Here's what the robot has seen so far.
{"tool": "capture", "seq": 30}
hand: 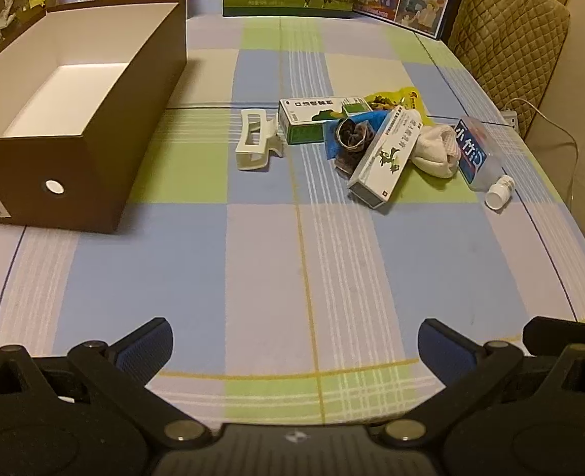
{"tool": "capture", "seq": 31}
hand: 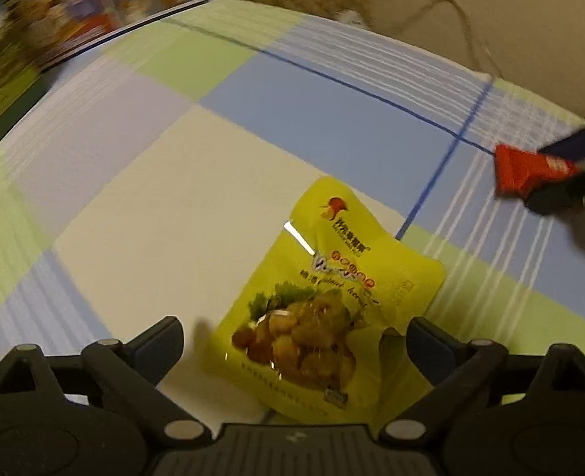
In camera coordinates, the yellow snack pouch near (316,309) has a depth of 15.5 cm.
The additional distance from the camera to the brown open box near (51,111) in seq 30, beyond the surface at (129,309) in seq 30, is 14.7 cm.
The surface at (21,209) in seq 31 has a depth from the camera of 22.7 cm.
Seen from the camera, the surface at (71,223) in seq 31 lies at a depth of 21.4 cm.
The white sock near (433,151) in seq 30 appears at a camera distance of 39.1 cm.
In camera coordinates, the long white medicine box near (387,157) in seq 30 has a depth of 38.1 cm.
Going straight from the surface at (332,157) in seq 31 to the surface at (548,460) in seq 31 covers 19.2 cm.
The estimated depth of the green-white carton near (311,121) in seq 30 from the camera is 42.5 cm.
